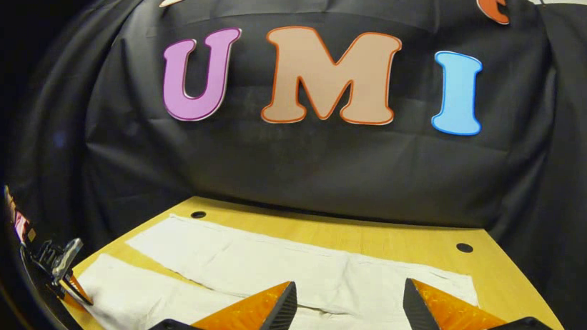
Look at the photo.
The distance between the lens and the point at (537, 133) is 45 cm.
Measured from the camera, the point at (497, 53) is 46 cm away.
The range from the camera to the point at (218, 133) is 66 cm.
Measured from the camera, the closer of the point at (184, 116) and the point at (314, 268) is the point at (314, 268).
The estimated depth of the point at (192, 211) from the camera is 74 cm.
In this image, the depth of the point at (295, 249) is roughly 54 cm.
